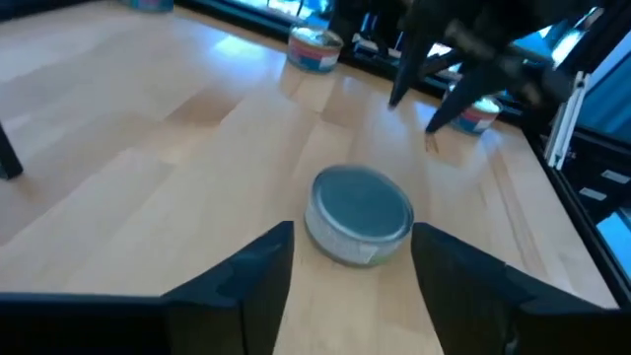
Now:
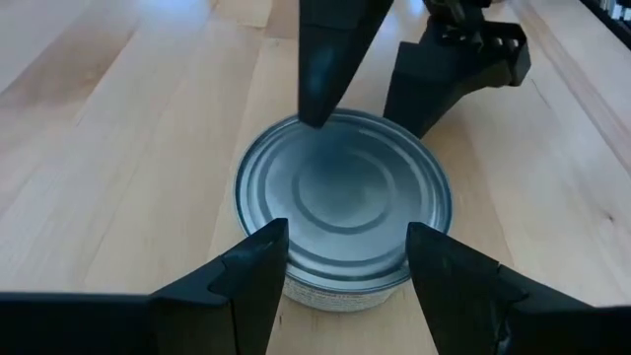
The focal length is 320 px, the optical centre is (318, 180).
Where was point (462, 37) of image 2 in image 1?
moved
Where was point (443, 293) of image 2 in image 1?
on the gripper
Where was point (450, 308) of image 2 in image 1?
on the gripper
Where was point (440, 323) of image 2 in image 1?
on the gripper
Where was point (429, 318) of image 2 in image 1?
on the gripper
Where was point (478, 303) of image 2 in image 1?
on the gripper
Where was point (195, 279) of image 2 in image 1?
on the gripper
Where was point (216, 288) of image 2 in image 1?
on the gripper
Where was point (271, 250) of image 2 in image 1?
on the gripper
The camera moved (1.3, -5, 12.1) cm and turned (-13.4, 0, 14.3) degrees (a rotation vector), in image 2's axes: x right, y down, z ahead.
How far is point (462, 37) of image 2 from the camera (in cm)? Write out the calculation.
In image 1: it moved, so can't triangulate
Depth ≈ 17.0 cm
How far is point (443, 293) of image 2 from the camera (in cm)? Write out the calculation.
In image 1: it moves with the camera, so can't triangulate
Depth ≈ 8.2 cm
